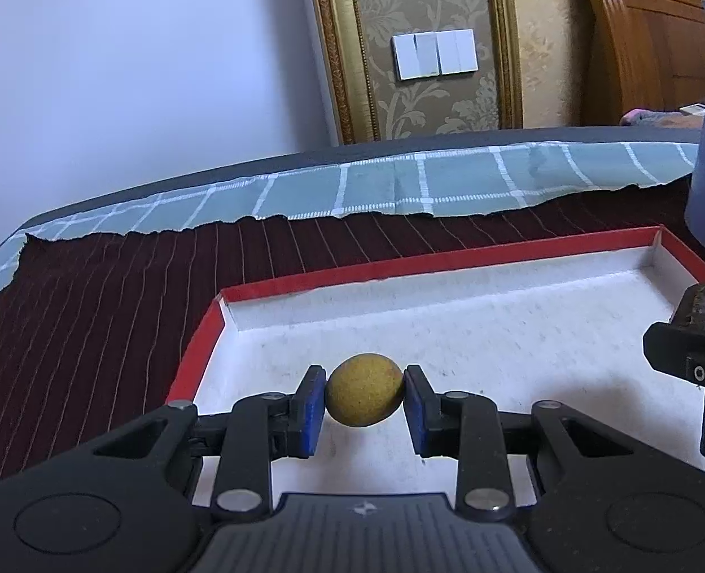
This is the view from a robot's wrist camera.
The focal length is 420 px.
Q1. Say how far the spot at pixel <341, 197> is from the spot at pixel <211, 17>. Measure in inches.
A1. Approx. 21.8 inches

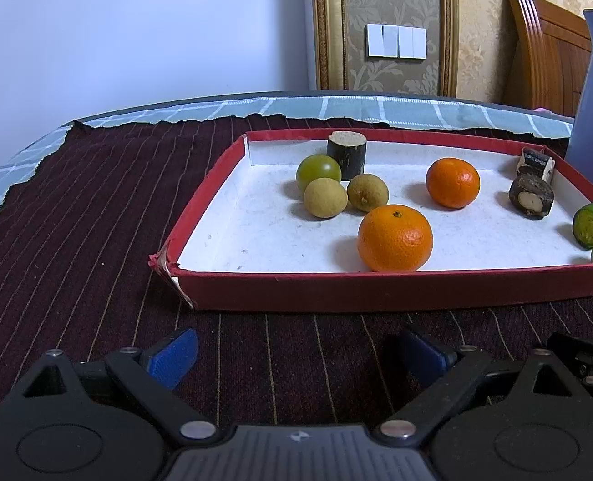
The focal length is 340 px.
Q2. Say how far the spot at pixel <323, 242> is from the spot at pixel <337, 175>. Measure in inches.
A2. Approx. 2.5 inches

